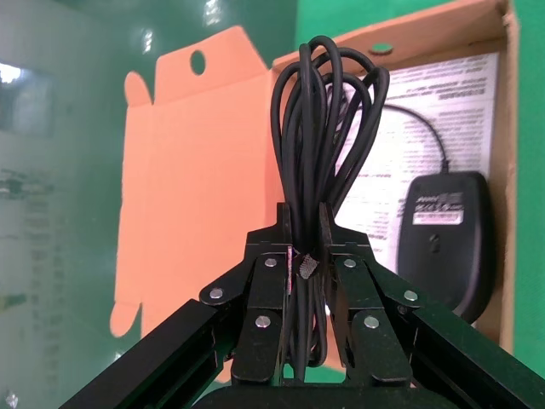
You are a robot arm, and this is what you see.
From the camera, how far is the point at 394,54? (in m) Round it.

0.27

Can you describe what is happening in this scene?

A black two-fingered gripper is holding a bundled black cable above an open cardboard box. Inside the box are a printed sheet of paper and a dark, rounded device lying with its label facing up. The box's flap is folded out to the left.

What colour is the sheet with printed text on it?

White, with a slight purple tint

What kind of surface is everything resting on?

It is a smooth green surface, shiny in places.

